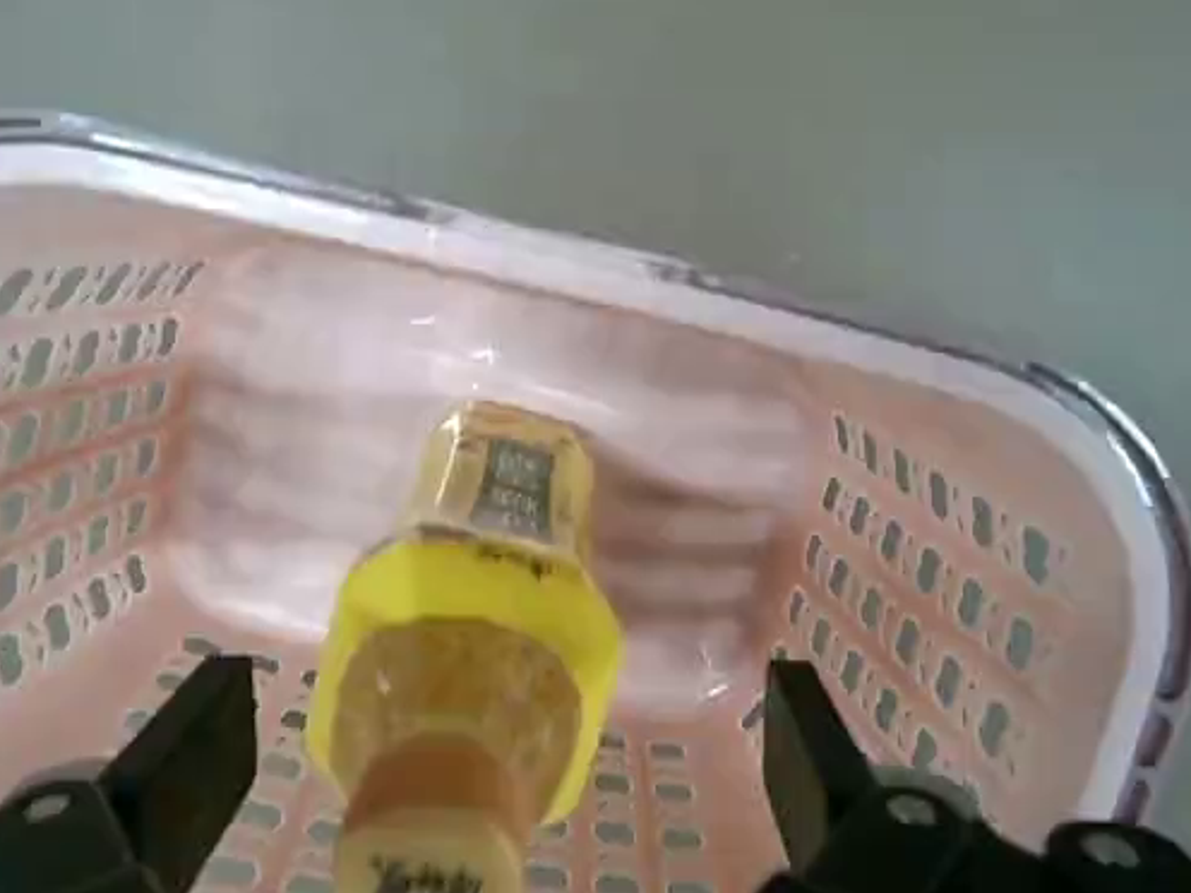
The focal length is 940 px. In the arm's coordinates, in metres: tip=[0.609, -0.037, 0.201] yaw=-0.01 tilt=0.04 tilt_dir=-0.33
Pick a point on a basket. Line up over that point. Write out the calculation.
Basket: at (992, 483)
Going straight down, the gripper lands at: (517, 624)
Gap right in the image ~ 0.112 m
Gap up in the image ~ 0.015 m
Image right, in the arm's axes = (cos(yaw), sin(yaw)) = (cos(-0.01), sin(-0.01)) = (1.000, -0.010)
Image up, in the arm's axes = (-sin(yaw), cos(yaw)) = (0.010, 1.000)
Move = gap right * image right + gap up * image up = 0.112 * (1.000, -0.010) + 0.015 * (0.010, 1.000) = (0.112, 0.014) m
Goal = tip + move = (0.609, -0.037) + (0.112, 0.014) = (0.721, -0.023) m
Length of the move = sqrt(0.112**2 + 0.014**2) = 0.113 m
Lined up already (within 0.02 m)? 0.113 >= 0.02, so no
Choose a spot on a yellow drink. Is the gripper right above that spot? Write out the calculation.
Yellow drink: at (464, 663)
Going straight down, the gripper lands at: (517, 624)
Gap right in the image ~ -0.010 m
Gap up in the image ~ -0.004 m
Image right, in the arm's axes = (cos(yaw), sin(yaw)) = (cos(-0.01), sin(-0.01)) = (1.000, -0.010)
Image up, in the arm's axes = (-sin(yaw), cos(yaw)) = (0.010, 1.000)
Move = gap right * image right + gap up * image up = -0.010 * (1.000, -0.010) + (-0.004) * (0.010, 1.000) = (-0.010, -0.004) m
Goal = tip + move = (0.609, -0.037) + (-0.010, -0.004) = (0.599, -0.041) m
Length of the move = sqrt((-0.010)**2 + (-0.004)**2) = 0.011 m
Lined up (within 0.02 m)? 0.011 < 0.02, so yes
